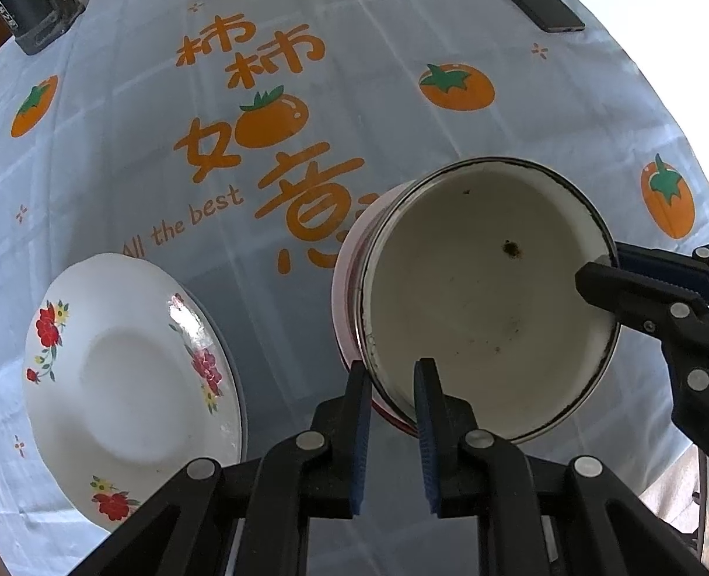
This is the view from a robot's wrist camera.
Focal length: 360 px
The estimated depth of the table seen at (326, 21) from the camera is 26.0 centimetres.
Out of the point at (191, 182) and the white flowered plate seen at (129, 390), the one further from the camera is the point at (191, 182).
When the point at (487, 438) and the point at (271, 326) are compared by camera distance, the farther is the point at (271, 326).
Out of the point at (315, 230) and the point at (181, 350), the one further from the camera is the point at (315, 230).
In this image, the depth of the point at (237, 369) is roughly 21.0 centimetres.
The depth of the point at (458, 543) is 18.8 centimetres.
